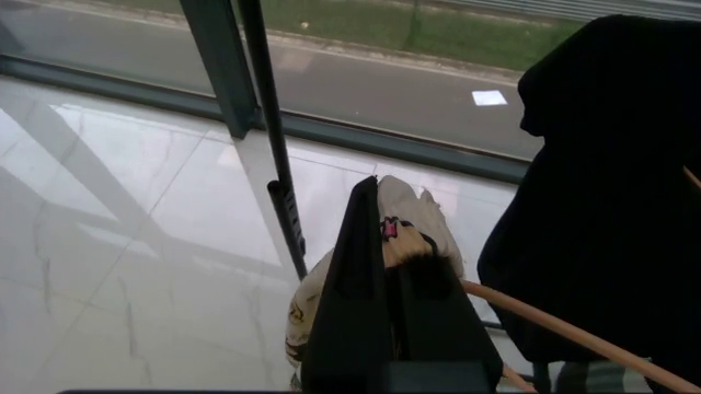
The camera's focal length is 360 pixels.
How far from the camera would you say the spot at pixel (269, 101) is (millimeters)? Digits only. 438
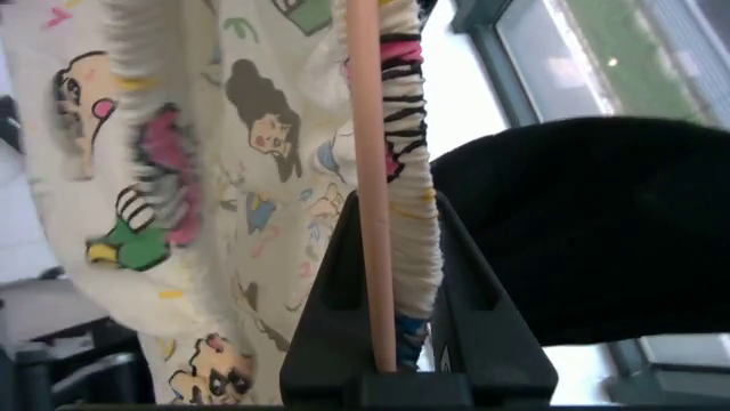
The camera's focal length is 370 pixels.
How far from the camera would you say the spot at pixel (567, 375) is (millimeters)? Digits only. 1233
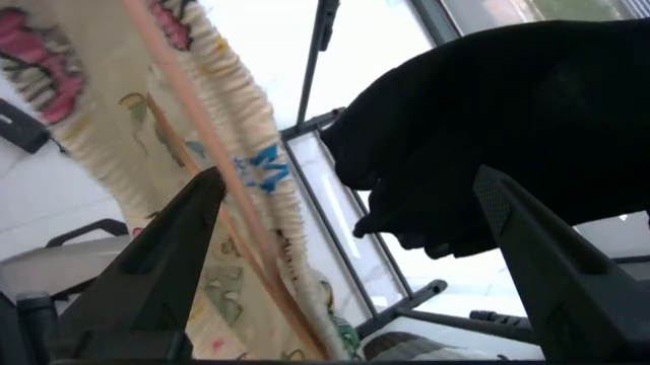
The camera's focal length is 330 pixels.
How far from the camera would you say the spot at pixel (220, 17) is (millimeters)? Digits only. 1307
